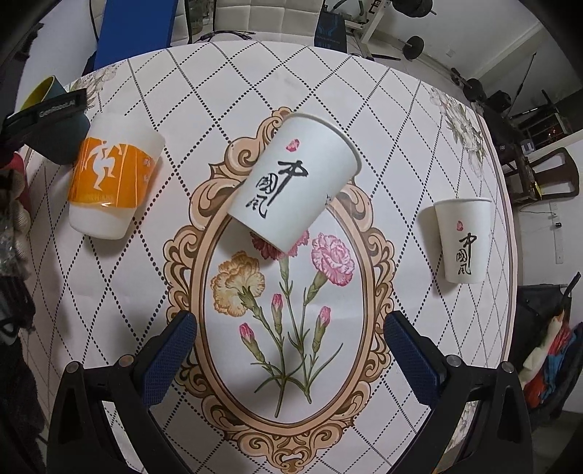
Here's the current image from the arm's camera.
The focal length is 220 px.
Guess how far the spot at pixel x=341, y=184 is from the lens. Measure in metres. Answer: approximately 0.148 metres
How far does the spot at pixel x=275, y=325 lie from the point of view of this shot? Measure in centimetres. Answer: approximately 17.7 centimetres
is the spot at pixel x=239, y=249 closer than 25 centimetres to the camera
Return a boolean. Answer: true
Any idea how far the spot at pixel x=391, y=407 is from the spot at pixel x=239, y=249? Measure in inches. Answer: approximately 9.4 inches
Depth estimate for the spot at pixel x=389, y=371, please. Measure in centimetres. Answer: approximately 19.1 centimetres
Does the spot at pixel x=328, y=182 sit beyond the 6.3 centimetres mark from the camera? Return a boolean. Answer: true
